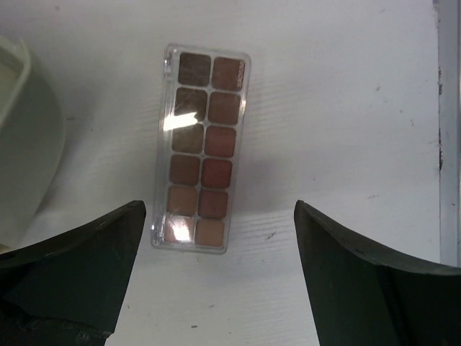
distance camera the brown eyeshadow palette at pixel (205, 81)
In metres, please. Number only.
0.175
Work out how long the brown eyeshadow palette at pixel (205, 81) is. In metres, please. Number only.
0.134
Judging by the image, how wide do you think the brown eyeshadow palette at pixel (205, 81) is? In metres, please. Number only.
0.053
